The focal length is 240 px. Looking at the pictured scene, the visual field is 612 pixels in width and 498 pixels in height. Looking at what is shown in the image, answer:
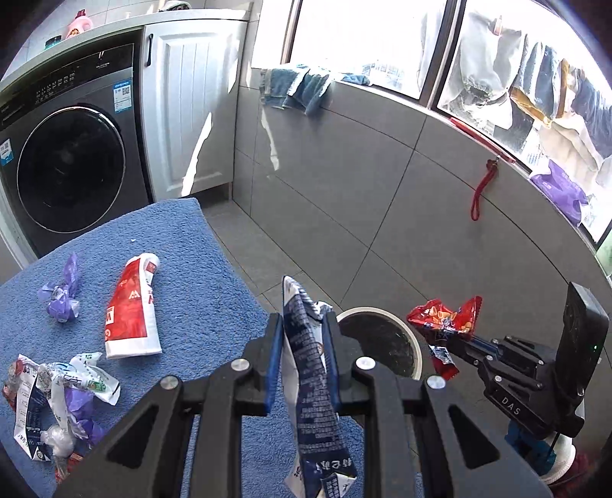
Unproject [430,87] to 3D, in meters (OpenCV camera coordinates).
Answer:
(0.320, -0.426, 0.406)

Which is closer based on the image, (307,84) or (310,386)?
(310,386)

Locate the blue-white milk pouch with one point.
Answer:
(312,384)

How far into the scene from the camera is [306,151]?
652mm

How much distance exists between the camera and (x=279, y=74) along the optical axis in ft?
1.860

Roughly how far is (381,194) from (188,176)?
81.4 centimetres

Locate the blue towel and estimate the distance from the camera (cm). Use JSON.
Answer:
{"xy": [199, 269], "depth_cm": 28.5}

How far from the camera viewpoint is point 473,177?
1.106 feet

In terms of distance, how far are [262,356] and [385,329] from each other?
0.531 meters

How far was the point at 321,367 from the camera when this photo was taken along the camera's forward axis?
9.2cm

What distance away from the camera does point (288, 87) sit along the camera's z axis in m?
0.560

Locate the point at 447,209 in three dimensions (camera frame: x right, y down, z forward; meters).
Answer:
(0.299, -0.101, 0.410)

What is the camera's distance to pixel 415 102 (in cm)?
46.4

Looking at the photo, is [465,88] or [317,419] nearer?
[317,419]

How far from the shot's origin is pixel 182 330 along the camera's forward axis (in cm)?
22.7

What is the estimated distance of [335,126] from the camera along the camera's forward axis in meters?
0.536

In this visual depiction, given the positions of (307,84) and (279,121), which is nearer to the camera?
(307,84)

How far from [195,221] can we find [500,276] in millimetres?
586

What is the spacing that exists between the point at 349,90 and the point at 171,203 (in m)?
0.467
